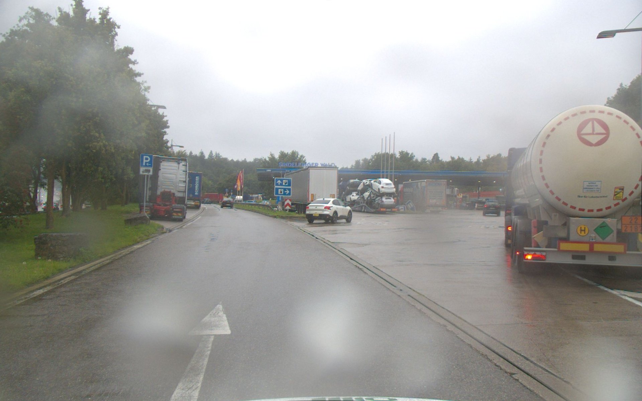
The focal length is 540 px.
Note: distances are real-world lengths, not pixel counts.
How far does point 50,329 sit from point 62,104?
14.3 m

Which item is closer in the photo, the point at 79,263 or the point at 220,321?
the point at 220,321

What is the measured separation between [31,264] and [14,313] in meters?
6.01

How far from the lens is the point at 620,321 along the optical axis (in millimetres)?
7024

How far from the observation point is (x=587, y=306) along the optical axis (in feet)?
26.2

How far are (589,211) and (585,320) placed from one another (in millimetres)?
3666

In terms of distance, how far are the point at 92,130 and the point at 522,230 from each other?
49.7 ft

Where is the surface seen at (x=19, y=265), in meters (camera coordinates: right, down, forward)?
(-6.60, 1.39, 11.61)

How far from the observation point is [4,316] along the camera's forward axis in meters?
5.92

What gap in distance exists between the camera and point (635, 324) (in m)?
6.89

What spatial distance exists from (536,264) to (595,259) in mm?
1096

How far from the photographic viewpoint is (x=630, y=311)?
771 cm

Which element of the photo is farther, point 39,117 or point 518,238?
point 39,117

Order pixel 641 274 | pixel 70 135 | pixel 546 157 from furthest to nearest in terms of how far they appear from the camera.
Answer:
pixel 70 135 → pixel 546 157 → pixel 641 274

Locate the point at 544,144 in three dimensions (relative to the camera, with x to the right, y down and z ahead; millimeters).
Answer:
(4051, -929, 10039)

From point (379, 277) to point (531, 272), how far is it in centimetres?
286

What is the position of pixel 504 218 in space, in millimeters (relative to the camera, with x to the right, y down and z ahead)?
(3415, 386, 10362)

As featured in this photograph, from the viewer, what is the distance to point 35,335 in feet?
19.8

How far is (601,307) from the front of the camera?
7.92m

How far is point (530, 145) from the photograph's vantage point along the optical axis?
10.1 m

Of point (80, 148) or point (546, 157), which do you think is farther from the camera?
point (80, 148)

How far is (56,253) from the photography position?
38.7ft

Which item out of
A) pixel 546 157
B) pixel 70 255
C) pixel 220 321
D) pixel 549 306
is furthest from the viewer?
pixel 70 255
